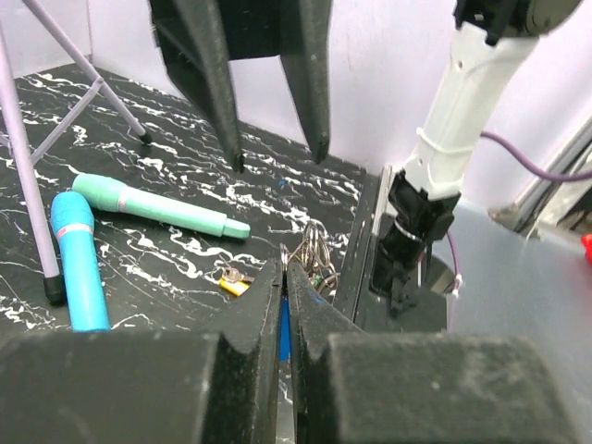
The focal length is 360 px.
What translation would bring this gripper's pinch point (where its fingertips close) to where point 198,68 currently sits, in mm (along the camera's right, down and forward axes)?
(-40, -90, 17)

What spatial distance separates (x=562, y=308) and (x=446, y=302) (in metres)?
0.23

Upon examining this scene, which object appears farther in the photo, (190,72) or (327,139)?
(190,72)

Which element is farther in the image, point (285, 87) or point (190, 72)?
point (285, 87)

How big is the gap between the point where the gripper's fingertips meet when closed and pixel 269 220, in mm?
419

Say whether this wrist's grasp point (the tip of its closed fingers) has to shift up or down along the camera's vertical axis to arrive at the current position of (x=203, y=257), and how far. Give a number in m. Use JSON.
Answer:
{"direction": "down", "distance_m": 0.025}

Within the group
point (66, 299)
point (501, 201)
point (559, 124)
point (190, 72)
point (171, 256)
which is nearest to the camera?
point (190, 72)

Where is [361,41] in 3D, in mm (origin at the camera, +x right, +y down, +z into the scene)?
(134, -343, 672)

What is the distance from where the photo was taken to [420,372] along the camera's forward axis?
32mm

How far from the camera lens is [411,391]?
0.100 feet

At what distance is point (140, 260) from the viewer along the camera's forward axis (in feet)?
1.46

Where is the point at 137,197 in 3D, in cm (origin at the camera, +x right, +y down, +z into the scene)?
(-20.1, -3.6, 47.7)

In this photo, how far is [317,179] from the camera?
70.0 cm

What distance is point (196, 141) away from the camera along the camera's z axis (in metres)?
0.69

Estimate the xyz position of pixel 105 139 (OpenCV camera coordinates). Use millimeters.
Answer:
(-315, -147, 617)

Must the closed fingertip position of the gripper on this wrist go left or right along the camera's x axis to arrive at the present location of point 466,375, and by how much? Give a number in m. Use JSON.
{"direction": "right", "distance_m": 0.017}

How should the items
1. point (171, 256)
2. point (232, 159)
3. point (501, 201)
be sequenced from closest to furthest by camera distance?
point (232, 159) < point (171, 256) < point (501, 201)

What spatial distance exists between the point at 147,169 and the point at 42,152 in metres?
0.15

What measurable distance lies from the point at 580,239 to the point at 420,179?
58.6cm

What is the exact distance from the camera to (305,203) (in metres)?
0.63

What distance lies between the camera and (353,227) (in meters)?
0.61

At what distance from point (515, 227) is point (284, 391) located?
637 millimetres

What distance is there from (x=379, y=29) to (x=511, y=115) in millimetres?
296

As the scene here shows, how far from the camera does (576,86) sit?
24.55 inches

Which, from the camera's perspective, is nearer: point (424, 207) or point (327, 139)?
point (327, 139)

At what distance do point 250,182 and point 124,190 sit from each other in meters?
0.22

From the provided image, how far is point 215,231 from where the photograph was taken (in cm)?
49.4
